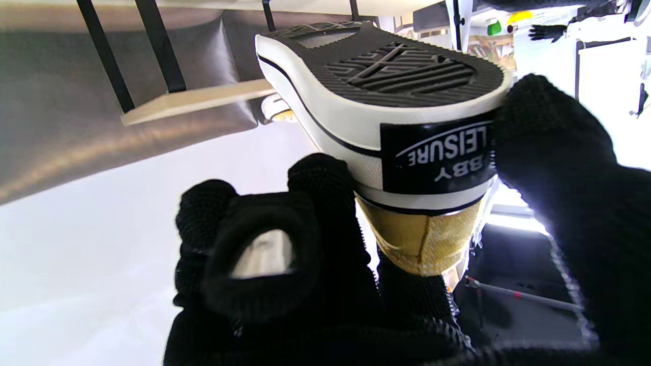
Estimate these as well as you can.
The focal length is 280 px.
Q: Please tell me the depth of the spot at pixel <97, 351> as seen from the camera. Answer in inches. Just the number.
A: 14.0
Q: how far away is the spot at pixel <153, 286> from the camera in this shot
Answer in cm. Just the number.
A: 41.4
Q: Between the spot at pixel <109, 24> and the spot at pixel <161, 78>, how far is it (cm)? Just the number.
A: 8.8
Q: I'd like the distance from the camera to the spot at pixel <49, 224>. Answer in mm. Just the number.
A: 333
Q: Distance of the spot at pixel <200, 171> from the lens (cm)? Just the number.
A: 47.8
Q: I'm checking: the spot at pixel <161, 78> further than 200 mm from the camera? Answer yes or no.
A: yes
